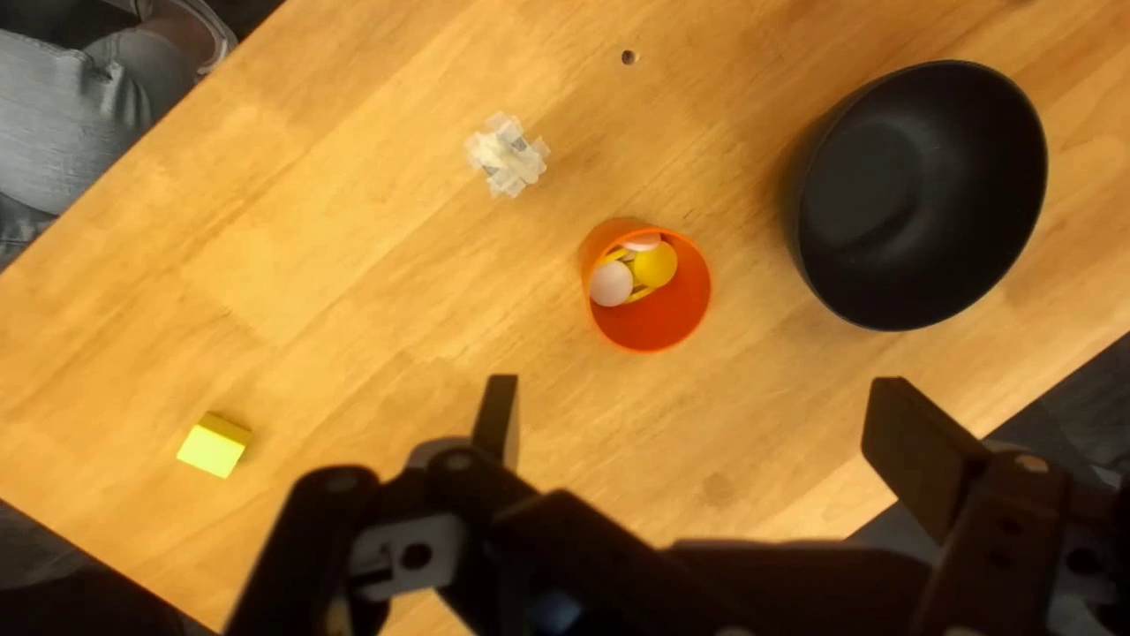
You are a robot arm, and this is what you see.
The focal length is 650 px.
* **width of the yellow block:** 37 millimeters
* **the yellow block distance to camera:** 438 millimeters
* **the orange cup camera distance:** 412 millimeters
* **point-to-point distance the black bowl at (922, 194)–the yellow block at (214, 444):** 523 millimeters
